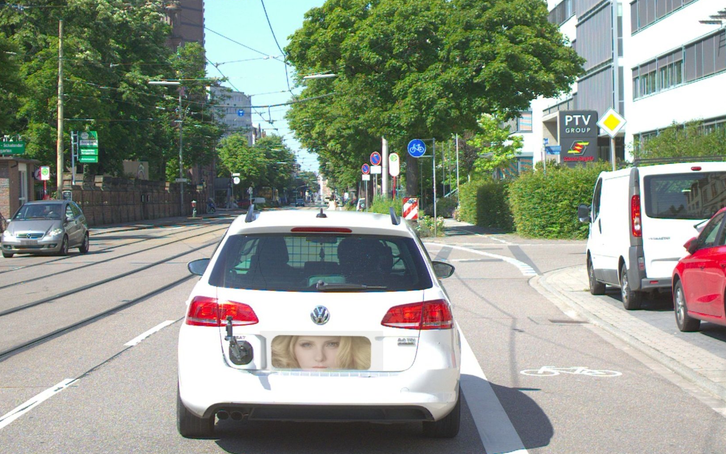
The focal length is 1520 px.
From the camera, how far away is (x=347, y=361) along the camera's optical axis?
8.33 metres

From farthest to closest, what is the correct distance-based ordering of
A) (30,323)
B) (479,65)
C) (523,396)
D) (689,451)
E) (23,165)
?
(23,165) > (479,65) > (30,323) > (523,396) > (689,451)

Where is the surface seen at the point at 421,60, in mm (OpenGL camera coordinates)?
(2015, 5723, -52837)

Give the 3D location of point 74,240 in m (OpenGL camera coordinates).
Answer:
(-8.13, -0.39, -42.82)

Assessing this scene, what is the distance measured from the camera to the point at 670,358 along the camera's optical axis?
14.6 m

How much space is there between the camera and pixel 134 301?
70.7 ft

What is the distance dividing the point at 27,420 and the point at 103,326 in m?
7.16

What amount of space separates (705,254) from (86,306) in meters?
8.63

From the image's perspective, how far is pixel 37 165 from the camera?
73.6 m

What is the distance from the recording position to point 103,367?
13.3m

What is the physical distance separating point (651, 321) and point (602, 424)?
28.6 ft

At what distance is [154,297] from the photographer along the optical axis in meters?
22.3

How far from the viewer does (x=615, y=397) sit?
11667 millimetres

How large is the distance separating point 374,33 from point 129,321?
117 feet

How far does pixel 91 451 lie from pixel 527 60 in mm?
43103

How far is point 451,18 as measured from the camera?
53327mm

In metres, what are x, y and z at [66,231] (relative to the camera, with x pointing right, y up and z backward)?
(-8.34, -0.11, -42.68)

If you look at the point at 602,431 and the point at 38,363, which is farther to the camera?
the point at 38,363

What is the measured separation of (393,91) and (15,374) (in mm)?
41253

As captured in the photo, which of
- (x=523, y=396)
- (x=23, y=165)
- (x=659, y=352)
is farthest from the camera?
(x=23, y=165)

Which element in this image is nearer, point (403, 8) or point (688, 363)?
point (688, 363)

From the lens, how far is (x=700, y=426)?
10244mm

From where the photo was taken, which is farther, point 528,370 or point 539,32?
point 539,32
